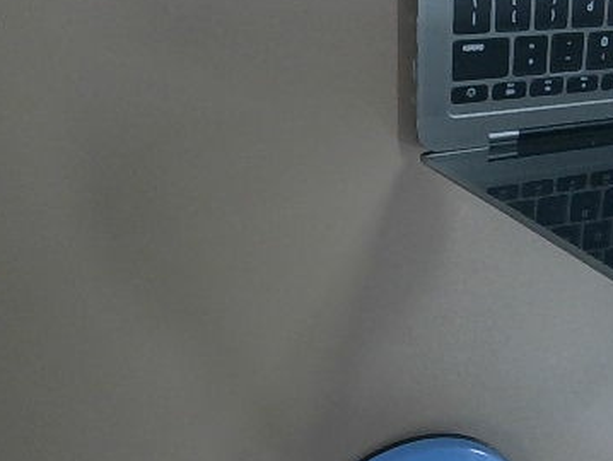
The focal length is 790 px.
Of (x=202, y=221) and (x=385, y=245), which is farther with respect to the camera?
(x=385, y=245)

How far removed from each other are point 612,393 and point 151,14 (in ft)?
0.984

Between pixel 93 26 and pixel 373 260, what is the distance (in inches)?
5.56

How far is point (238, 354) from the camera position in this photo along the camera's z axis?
0.321 metres

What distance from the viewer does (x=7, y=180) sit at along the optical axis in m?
0.271

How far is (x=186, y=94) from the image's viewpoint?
0.928 ft

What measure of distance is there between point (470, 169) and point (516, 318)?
0.327 ft

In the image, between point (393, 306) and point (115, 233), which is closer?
point (115, 233)

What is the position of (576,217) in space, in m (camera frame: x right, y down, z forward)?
(0.088, -0.004, 0.254)

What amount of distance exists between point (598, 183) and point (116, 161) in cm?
17.3

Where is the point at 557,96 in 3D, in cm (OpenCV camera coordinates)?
(10.7, -5.7, 32.9)

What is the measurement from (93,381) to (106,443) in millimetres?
27

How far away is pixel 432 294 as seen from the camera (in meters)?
0.347

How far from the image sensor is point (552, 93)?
1.071 ft

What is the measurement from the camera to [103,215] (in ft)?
0.938

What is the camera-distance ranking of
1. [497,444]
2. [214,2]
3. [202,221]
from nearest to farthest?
[214,2]
[202,221]
[497,444]

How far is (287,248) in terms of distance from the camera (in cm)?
31.5

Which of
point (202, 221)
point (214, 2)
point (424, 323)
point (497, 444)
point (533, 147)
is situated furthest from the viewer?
point (497, 444)

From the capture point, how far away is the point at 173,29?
0.274 m

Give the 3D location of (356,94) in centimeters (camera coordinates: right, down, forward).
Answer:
(1.9, -5.3, 30.5)

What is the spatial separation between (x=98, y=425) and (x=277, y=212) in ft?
0.340

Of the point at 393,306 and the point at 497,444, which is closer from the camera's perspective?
the point at 393,306

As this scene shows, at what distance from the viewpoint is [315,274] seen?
1.059 ft
